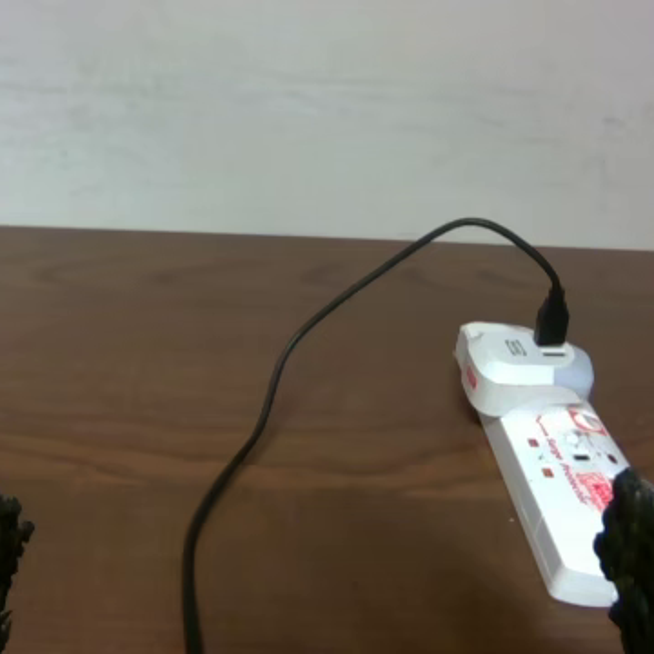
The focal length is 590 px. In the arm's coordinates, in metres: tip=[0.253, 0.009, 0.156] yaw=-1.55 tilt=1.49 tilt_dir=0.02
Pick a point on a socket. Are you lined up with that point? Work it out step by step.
Socket: pixel (558, 476)
Going straight down, the gripper lands: below the picture
Error right in the picture ≈ 0.136 m
Error up in the picture ≈ 0.158 m
Picture right, in the arm's axes = (cos(yaw), sin(yaw)) = (cos(-1.55), sin(-1.55)) = (0.021, -1.000)
Picture up, in the arm's axes = (-sin(yaw), cos(yaw)) = (1.000, 0.021)
Move = error right × picture right + error up × picture up = 0.136 × (0.021, -1.000) + 0.158 × (1.000, 0.021) = (0.161, -0.133) m
New position = tip + move = (0.253, 0.009) + (0.161, -0.133) = (0.414, -0.124) m
Distance to move = √(0.161² + (-0.133)²) = 0.209 m
Lined up (within 0.02 m)? 0.209 ≥ 0.02, so no
